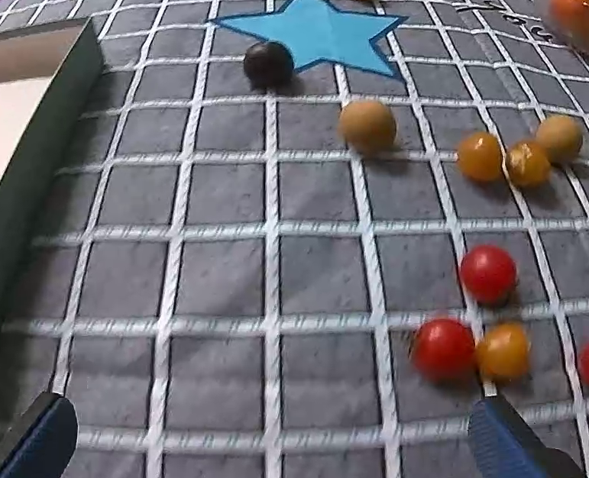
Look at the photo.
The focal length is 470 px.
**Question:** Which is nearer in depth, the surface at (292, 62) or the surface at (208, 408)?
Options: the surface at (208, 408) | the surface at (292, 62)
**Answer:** the surface at (208, 408)

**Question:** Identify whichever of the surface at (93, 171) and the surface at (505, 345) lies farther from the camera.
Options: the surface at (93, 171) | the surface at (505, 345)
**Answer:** the surface at (93, 171)

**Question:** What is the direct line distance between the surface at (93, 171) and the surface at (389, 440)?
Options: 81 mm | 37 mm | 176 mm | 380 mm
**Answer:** 176 mm

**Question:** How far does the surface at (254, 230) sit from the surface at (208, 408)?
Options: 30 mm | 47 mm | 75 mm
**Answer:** 75 mm

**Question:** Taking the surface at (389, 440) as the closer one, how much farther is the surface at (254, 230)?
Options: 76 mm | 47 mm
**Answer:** 47 mm

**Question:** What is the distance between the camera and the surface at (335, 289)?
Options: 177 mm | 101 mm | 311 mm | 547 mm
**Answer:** 177 mm

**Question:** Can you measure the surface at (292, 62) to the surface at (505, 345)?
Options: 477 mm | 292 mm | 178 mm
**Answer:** 178 mm

